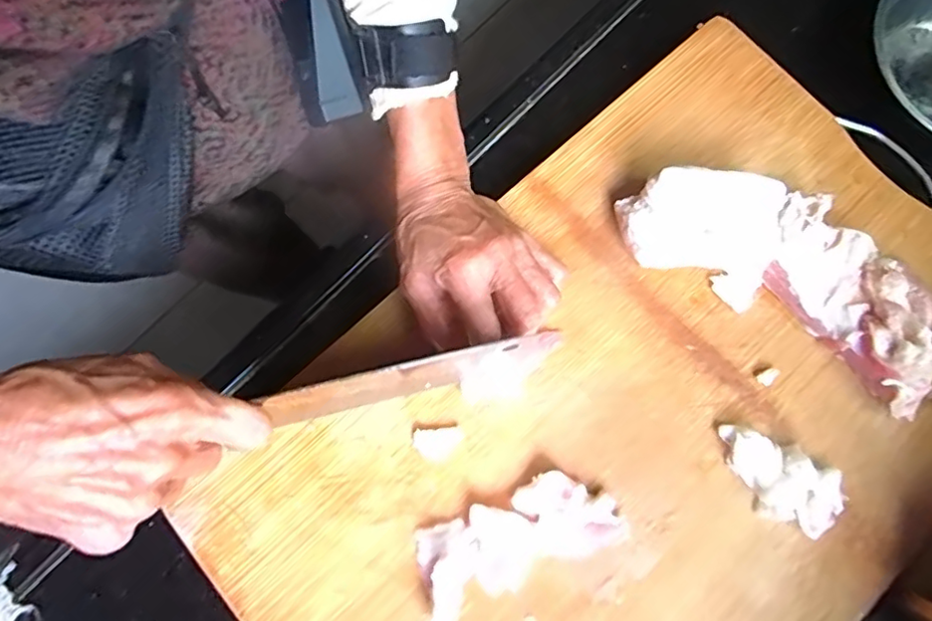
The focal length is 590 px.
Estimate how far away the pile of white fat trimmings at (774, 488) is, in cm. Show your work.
Opposite edges: (718, 436), (845, 496)
Real size: about 8.5 cm
Size in pixels = sqrt((845 - 718)^2 + (496 - 436)^2) = 140 px
Depth = focal length * real size / size in pixels = 590 * 8.5 / 140 = 35.8 cm
